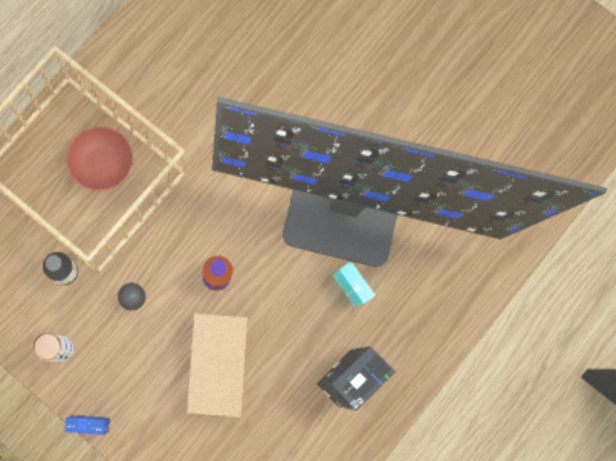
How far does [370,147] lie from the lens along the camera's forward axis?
106.4 cm

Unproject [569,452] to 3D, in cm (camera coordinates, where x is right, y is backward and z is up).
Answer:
(72.4, -210.6, -62.9)

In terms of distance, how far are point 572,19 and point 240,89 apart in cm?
73.3

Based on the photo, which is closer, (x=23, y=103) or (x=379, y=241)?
(x=379, y=241)

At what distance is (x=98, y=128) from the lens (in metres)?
1.424

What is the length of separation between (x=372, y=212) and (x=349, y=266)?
153 millimetres

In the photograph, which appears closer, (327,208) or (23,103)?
(327,208)

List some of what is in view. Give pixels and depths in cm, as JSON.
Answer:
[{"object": "ball", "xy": [132, 296], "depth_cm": 133.8}, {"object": "box", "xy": [217, 365], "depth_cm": 133.5}, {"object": "bottle", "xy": [60, 267], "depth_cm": 127.5}]

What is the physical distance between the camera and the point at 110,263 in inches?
55.11

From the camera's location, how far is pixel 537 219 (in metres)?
1.233

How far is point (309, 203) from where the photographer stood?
1.479 m

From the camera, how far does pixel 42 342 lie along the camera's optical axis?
4.001 feet

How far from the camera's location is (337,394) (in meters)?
1.294

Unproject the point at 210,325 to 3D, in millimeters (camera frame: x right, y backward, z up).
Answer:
(-188, -1348, -185)

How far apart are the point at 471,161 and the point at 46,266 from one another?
76.4 centimetres

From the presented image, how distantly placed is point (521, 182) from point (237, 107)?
0.423 metres

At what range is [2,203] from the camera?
1.389m
